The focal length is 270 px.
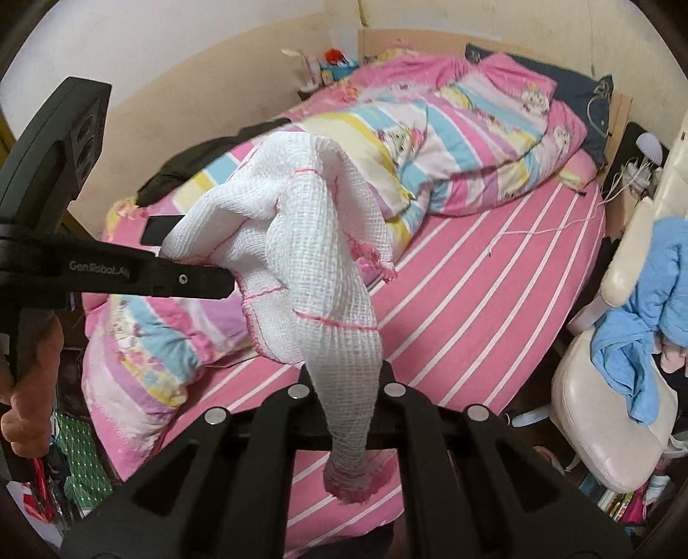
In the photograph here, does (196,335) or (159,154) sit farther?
(159,154)

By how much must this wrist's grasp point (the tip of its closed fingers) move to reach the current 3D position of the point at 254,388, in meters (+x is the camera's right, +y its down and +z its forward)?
(-0.179, 0.186, 0.342)

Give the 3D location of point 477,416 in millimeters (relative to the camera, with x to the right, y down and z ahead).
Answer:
(40, 42, 65)

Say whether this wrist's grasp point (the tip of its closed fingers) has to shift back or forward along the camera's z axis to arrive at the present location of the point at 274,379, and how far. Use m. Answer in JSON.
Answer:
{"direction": "forward", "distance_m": 0.348}

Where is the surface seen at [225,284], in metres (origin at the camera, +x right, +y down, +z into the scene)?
(-0.071, 0.006, 0.147)

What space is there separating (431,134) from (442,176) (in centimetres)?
10.0

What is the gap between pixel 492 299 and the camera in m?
0.474

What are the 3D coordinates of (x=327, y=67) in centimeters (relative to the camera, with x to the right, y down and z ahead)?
(-11.7, -140.4, 138.6)

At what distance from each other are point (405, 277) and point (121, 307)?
1.975 feet

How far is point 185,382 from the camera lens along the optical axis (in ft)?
1.408

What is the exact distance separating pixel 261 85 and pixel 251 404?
5.602 feet

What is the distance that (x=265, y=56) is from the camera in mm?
1160

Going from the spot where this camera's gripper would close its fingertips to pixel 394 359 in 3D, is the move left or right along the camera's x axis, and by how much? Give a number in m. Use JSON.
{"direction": "right", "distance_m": 0.089}

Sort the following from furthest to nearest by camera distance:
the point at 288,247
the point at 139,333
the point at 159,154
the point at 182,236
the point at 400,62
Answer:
the point at 159,154 > the point at 400,62 > the point at 139,333 > the point at 182,236 > the point at 288,247

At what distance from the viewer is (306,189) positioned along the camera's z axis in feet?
0.234

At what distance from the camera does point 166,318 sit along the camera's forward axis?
40.8cm

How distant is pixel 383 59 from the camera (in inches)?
36.81

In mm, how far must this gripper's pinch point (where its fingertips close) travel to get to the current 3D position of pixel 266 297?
54

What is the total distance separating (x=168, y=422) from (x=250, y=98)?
66.70 inches

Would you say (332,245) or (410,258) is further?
(410,258)

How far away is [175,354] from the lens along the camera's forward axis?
415 millimetres

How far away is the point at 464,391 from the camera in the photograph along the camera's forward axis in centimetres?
39.6

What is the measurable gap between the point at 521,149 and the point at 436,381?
0.613 meters

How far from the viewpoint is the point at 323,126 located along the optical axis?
1.672ft

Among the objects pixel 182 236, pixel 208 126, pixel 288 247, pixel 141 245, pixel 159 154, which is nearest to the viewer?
pixel 288 247

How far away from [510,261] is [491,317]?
0.151m

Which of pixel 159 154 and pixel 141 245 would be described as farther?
pixel 159 154
